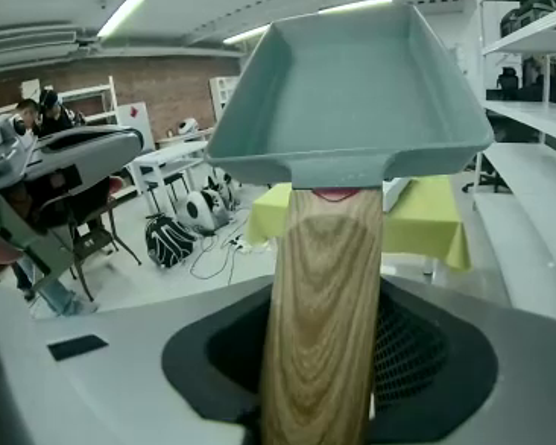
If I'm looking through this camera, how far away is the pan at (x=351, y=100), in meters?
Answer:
0.138 meters
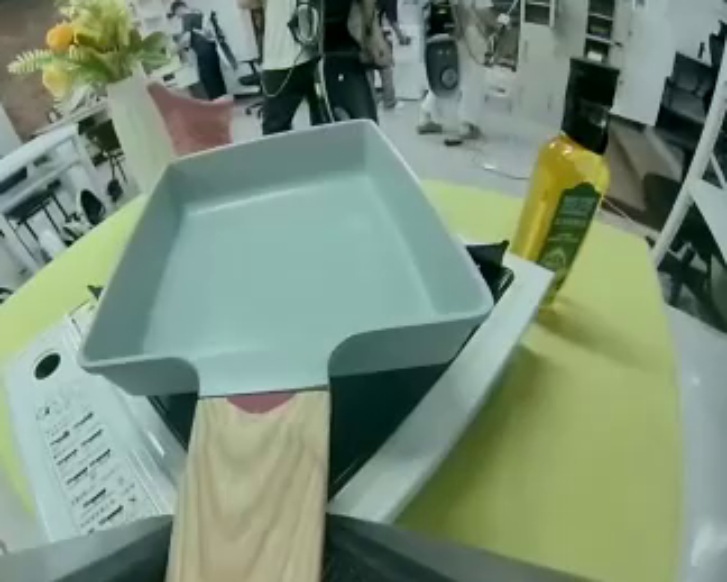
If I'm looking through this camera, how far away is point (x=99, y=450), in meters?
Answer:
0.121 meters
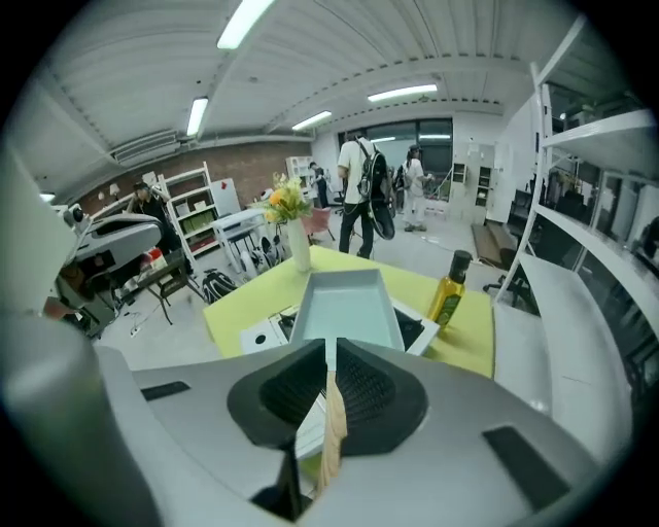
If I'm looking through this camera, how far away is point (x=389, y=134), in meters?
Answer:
3.638 meters
